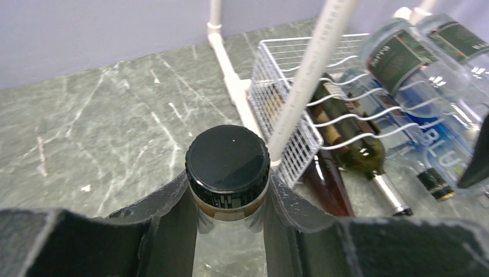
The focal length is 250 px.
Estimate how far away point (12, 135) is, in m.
0.402
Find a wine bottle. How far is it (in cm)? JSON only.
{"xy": [360, 157], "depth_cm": 39.9}
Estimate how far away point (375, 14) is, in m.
0.727
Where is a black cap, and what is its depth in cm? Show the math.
Pixel: (226, 157)
Edge pixels: (185, 167), (269, 167)
Size in the image = 269 - 185 = 84 px
Real size ≈ 3.0 cm
Depth = focal length × real size / size in the image = 250 × 3.0 / 84 = 8.9 cm
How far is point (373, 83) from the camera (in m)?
0.433
